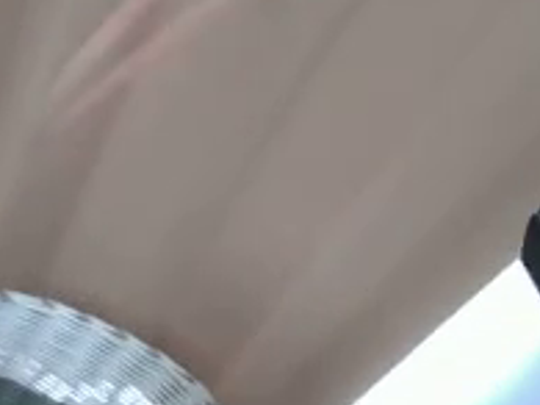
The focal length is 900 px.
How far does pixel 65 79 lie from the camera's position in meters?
0.986

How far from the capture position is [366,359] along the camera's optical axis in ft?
3.881

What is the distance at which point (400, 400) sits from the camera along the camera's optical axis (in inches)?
47.46

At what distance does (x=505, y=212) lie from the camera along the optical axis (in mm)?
1025

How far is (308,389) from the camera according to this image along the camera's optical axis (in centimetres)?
128.3

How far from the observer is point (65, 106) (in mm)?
1010

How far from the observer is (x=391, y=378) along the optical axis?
1188mm

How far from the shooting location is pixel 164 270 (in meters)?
1.164

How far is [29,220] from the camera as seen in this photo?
3.659 feet

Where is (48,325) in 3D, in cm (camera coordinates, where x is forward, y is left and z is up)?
(84.4, 21.1, -11.8)
